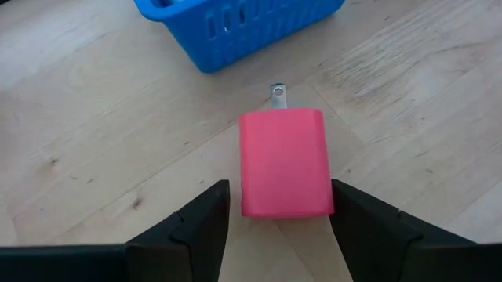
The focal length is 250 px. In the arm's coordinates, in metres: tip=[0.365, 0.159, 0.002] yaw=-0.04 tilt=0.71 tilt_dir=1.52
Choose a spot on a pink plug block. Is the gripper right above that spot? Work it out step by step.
Pink plug block: pixel (285, 167)
Where the gripper would land: (276, 188)
Offset right in the picture ≈ 0.001 m
Offset up in the picture ≈ 0.002 m
Picture right, in the arm's axes = (cos(yaw), sin(yaw)) = (cos(-0.04), sin(-0.04)) = (0.999, -0.040)
Picture up, in the arm's axes = (-sin(yaw), cos(yaw)) = (0.040, 0.999)
Move = offset right × picture right + offset up × picture up = 0.001 × (0.999, -0.040) + 0.002 × (0.040, 0.999) = (0.001, 0.002) m
Target = tip + move = (0.365, 0.159) + (0.001, 0.002) = (0.366, 0.161) m
Length of the move = √(0.001² + 0.002²) = 0.002 m
Lined up (within 0.02 m)? 0.002 < 0.02, so yes
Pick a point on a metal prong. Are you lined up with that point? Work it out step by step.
Metal prong: pixel (278, 88)
Where the gripper would land: (276, 188)
Offset right in the picture ≈ 0.003 m
Offset up in the picture ≈ 0.052 m
Picture right, in the arm's axes = (cos(yaw), sin(yaw)) = (cos(-0.04), sin(-0.04)) = (0.999, -0.040)
Picture up, in the arm's axes = (-sin(yaw), cos(yaw)) = (0.040, 0.999)
Move = offset right × picture right + offset up × picture up = 0.003 × (0.999, -0.040) + 0.052 × (0.040, 0.999) = (0.005, 0.052) m
Target = tip + move = (0.365, 0.159) + (0.005, 0.052) = (0.370, 0.211) m
Length of the move = √(0.005² + 0.052²) = 0.052 m
Lined up (within 0.02 m)? 0.052 ≥ 0.02, so no
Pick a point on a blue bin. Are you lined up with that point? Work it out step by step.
Blue bin: pixel (222, 28)
Where the gripper would land: (276, 188)
Offset right in the picture ≈ -0.023 m
Offset up in the picture ≈ 0.063 m
Picture right, in the arm's axes = (cos(yaw), sin(yaw)) = (cos(-0.04), sin(-0.04)) = (0.999, -0.040)
Picture up, in the arm's axes = (-sin(yaw), cos(yaw)) = (0.040, 0.999)
Move = offset right × picture right + offset up × picture up = -0.023 × (0.999, -0.040) + 0.063 × (0.040, 0.999) = (-0.020, 0.064) m
Target = tip + move = (0.365, 0.159) + (-0.020, 0.064) = (0.345, 0.223) m
Length of the move = √((-0.020)² + 0.064²) = 0.067 m
Lined up (within 0.02 m)? 0.067 ≥ 0.02, so no
